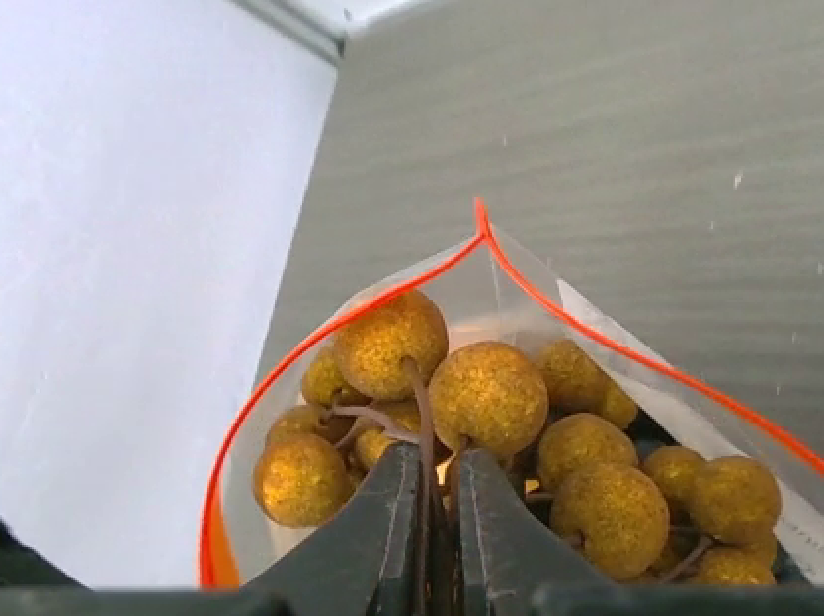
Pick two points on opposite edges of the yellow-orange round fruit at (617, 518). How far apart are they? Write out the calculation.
Real span ≈ 2.4 cm
Edge pixels: (567, 476), (658, 552)
Span in the image = sqrt((658 - 567)^2 + (552 - 476)^2) = 119 px
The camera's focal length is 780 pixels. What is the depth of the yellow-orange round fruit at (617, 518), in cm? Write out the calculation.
Distance = focal length * real span / span in the image = 780 * 2.4 / 119 = 15.7 cm
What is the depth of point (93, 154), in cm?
69.6
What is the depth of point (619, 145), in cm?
49.7
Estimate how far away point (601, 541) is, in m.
0.16
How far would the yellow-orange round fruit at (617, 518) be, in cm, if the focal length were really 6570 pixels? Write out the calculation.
Distance = focal length * real span / span in the image = 6570 * 2.4 / 119 = 132.5 cm
